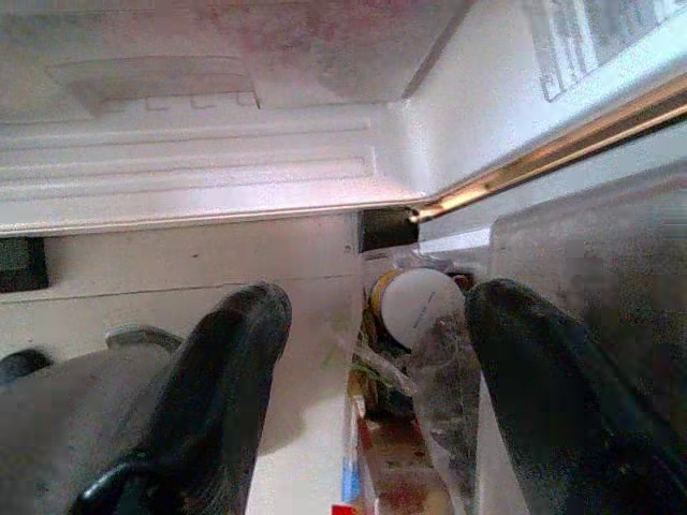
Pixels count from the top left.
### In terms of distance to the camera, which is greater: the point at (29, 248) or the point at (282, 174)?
the point at (29, 248)

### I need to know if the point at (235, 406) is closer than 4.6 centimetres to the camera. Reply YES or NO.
NO

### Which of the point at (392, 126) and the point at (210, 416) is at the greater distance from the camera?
the point at (392, 126)

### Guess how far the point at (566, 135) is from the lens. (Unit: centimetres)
22.5 centimetres

